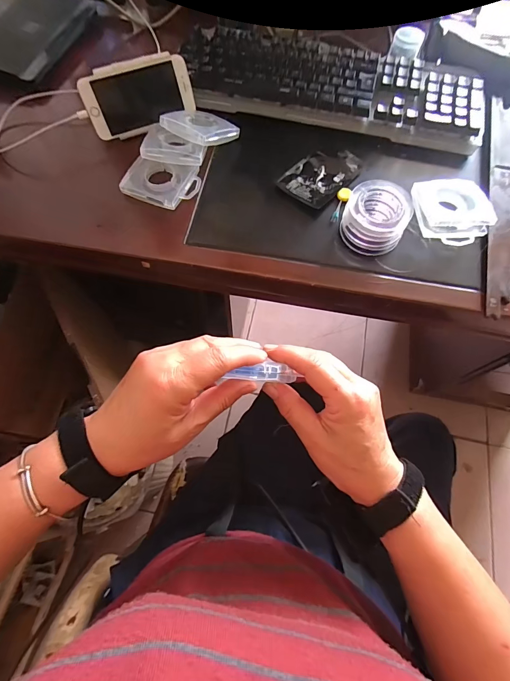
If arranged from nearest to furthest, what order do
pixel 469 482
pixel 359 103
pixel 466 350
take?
pixel 359 103 → pixel 466 350 → pixel 469 482

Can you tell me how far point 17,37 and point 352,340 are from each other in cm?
106.9

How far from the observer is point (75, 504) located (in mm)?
251

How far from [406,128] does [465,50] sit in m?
0.18

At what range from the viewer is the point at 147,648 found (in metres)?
0.18

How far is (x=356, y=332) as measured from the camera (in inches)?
46.30

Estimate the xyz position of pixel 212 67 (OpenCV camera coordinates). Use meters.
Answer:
(-0.059, -0.379, 0.467)

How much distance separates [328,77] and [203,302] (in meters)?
0.62

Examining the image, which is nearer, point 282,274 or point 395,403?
point 282,274

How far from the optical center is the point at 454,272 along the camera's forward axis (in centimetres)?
38.9

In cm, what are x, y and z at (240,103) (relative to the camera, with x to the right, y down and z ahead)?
(-1.9, -32.7, 46.4)

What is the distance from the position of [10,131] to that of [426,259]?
590 mm

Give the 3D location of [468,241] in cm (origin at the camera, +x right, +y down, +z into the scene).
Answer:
(24.8, -11.5, 39.0)

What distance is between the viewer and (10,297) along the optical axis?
1.917ft

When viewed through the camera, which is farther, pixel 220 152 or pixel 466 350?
pixel 466 350

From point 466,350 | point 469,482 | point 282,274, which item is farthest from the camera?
point 469,482

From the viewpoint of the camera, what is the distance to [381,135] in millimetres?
447

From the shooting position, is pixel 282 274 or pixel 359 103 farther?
pixel 359 103

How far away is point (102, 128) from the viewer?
1.443ft

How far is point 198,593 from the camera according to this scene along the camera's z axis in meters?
0.26

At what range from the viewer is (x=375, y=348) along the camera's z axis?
1.16 metres

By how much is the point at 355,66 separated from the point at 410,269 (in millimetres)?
313

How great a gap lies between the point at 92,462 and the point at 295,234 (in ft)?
1.04
